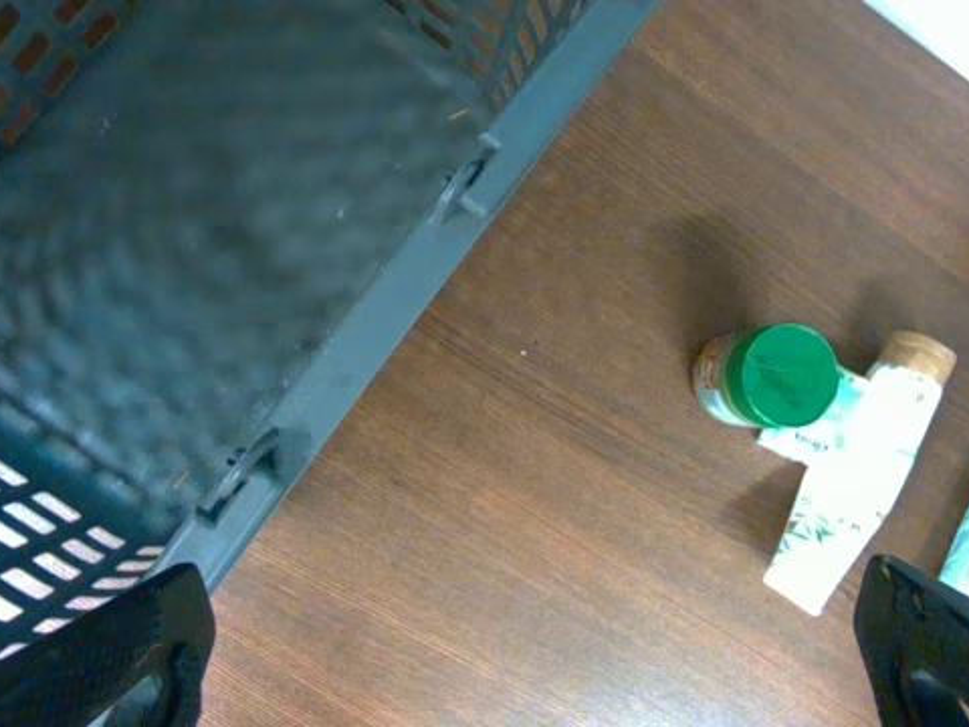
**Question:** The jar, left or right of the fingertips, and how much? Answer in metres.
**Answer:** 0.14 m to the right

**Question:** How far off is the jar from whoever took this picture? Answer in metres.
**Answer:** 0.41 m

